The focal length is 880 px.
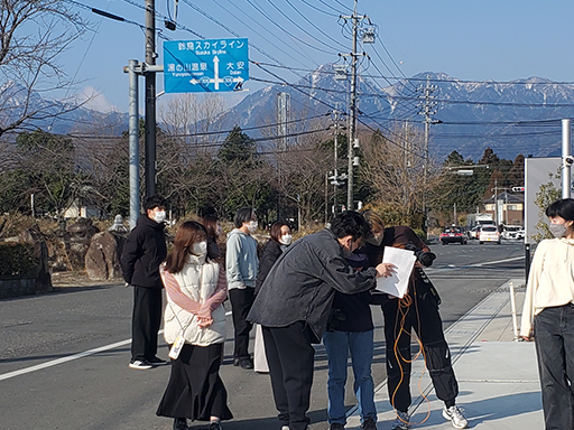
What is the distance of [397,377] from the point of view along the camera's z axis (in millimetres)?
7018

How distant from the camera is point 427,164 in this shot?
65150 mm

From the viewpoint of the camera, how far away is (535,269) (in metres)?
6.40

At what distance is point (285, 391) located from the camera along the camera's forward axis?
6593 mm

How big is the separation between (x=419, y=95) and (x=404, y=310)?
196 ft

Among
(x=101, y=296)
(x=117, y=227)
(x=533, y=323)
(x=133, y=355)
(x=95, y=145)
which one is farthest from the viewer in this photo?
(x=95, y=145)

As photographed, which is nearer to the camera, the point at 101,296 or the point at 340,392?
the point at 340,392

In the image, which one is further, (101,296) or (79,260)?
(79,260)

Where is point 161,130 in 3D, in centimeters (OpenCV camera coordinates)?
(-654, -443, 4643)

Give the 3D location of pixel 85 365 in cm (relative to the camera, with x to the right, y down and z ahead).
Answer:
(-230, 172, 1015)

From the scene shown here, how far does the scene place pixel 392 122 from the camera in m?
69.3

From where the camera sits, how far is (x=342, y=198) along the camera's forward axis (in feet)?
193

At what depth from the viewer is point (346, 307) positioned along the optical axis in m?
6.74

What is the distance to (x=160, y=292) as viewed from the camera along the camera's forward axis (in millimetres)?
10126

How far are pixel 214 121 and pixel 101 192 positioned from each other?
12091mm

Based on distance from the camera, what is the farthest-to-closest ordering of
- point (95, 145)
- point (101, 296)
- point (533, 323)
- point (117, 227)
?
point (95, 145), point (117, 227), point (101, 296), point (533, 323)

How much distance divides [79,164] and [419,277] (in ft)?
115

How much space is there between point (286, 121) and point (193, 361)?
58230mm

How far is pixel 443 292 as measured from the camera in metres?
20.2

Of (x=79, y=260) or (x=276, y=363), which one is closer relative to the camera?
(x=276, y=363)

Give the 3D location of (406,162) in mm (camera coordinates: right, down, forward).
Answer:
(8694, -3797, 63955)

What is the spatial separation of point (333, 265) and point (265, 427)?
183cm

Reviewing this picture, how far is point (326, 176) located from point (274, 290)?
4729cm
